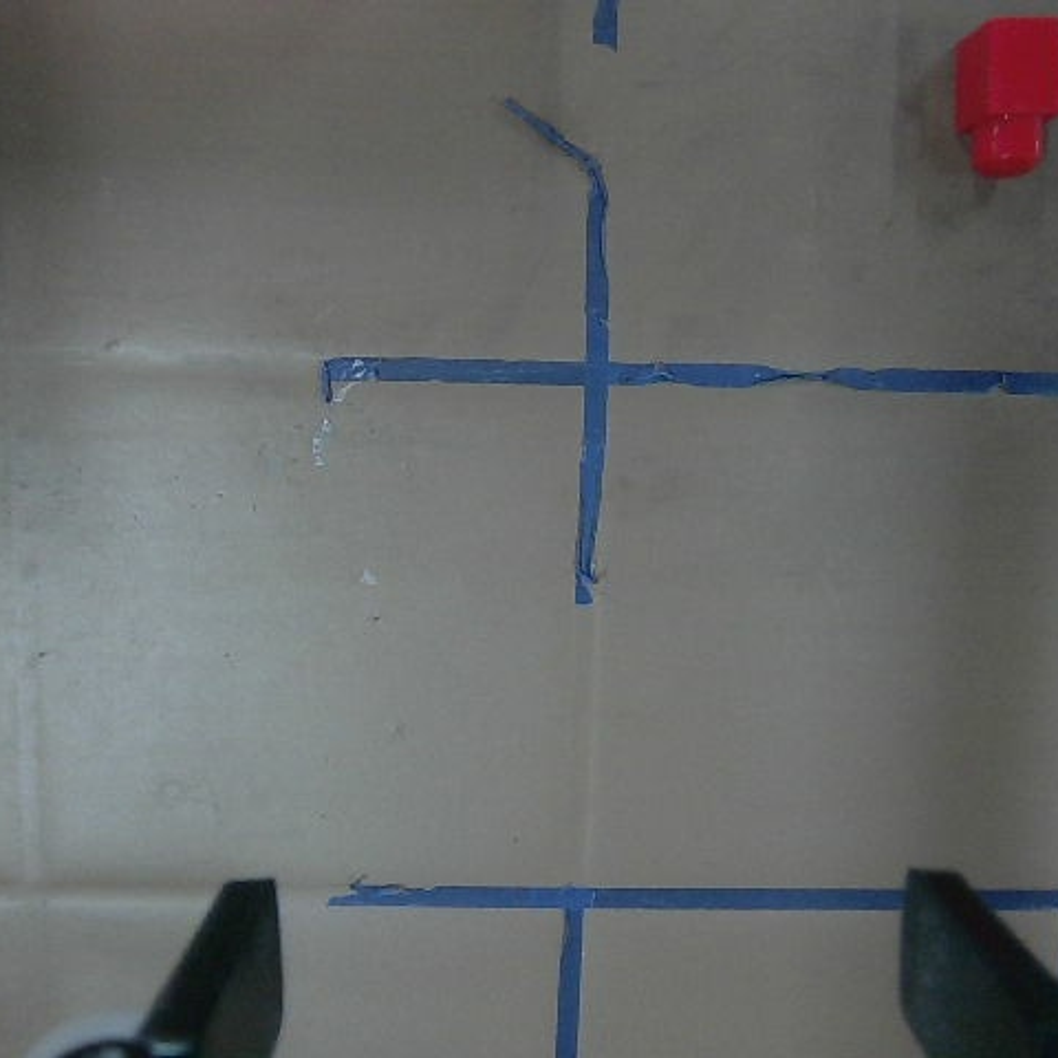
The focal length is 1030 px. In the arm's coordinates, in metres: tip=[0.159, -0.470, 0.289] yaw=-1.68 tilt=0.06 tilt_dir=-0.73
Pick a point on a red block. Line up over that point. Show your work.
Red block: at (1012, 91)
Spot straight below the gripper: (516, 616)
Error right in the picture: about 0.198 m
Error up in the picture: about 0.211 m
Picture right, in the arm's axes = (cos(yaw), sin(yaw)) = (cos(-1.68), sin(-1.68)) = (-0.109, -0.994)
Picture up, in the arm's axes = (-sin(yaw), cos(yaw)) = (0.994, -0.109)
Move = error right * picture right + error up * picture up = 0.198 * (-0.109, -0.994) + 0.211 * (0.994, -0.109) = (0.188, -0.220) m
Target = tip + move = (0.159, -0.470) + (0.188, -0.220) = (0.347, -0.690) m
Length of the move = sqrt(0.188^2 + (-0.220)^2) = 0.289 m
Lined up before the move (within 0.02 m)? 0.289 >= 0.02, so no
